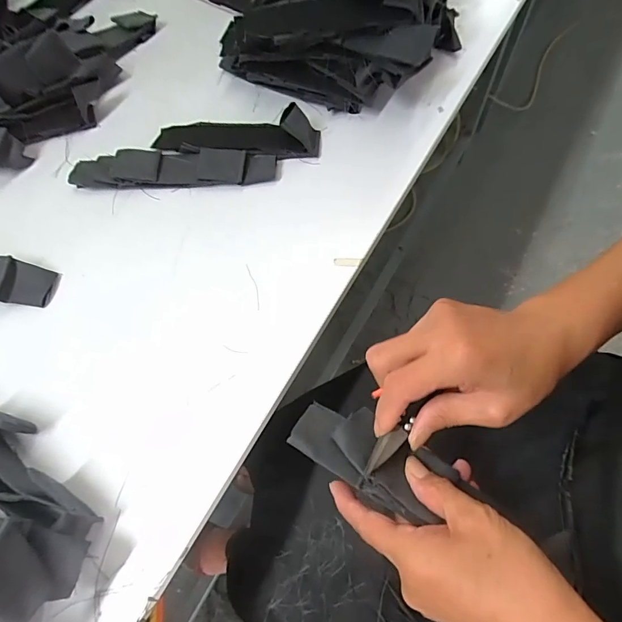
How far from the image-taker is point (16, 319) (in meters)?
0.42

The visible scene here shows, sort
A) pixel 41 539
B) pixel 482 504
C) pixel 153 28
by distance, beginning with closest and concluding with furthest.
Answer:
1. pixel 482 504
2. pixel 41 539
3. pixel 153 28

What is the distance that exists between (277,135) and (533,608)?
49.5 cm

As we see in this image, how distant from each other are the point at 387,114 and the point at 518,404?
0.42 metres

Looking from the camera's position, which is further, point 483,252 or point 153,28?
point 483,252

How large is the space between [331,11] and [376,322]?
845 millimetres

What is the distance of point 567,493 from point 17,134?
0.70 metres

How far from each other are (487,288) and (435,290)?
15.2 cm

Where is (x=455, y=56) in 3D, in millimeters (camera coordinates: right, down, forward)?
(194, -341, 556)

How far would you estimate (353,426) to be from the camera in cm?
27.1

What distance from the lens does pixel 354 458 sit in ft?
0.85

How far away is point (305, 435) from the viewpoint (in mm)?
268

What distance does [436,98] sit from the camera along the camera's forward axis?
20.61 inches

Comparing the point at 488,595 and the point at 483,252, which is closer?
the point at 488,595

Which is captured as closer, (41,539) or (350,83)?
(41,539)

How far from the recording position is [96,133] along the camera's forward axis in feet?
1.80

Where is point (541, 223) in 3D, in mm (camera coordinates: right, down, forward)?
(746, -284, 1345)

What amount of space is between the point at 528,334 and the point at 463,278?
1.12 meters

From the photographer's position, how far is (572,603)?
0.613 feet

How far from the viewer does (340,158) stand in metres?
0.51

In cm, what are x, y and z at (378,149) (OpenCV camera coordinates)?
(8.4, -19.9, 51.3)

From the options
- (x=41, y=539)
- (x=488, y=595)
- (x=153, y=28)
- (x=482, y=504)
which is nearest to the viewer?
(x=488, y=595)

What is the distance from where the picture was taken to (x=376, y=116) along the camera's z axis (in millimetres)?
514
